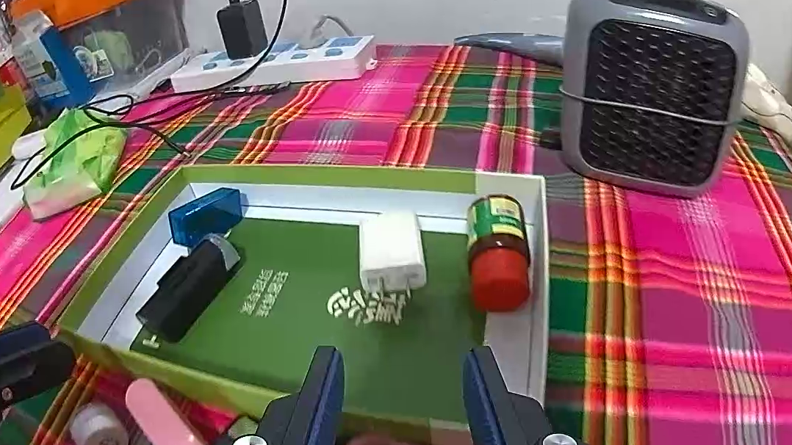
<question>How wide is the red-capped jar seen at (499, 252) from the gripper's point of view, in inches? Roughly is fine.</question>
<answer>Roughly 1 inch.</answer>
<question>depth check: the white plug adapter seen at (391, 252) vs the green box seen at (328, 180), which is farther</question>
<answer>The green box is the more distant one.</answer>
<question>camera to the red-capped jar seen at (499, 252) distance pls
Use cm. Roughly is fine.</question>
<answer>The camera is 20 centimeters from the red-capped jar seen at (499, 252).</answer>
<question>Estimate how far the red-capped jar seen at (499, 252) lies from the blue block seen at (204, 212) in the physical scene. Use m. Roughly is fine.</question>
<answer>Approximately 0.17 meters.</answer>
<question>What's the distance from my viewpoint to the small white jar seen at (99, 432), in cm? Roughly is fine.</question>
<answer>Somewhere near 16 centimeters.</answer>
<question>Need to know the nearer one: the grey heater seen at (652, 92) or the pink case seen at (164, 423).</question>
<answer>The pink case is nearer the lens.</answer>
